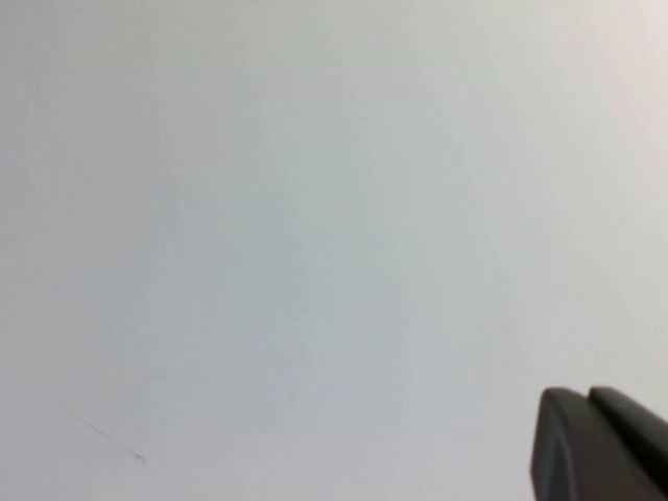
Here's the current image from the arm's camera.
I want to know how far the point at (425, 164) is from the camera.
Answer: 43.4 centimeters
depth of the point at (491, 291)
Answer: 44.1 centimeters
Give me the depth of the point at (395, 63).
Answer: 43.0 centimeters
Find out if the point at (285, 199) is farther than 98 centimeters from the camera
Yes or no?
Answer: no
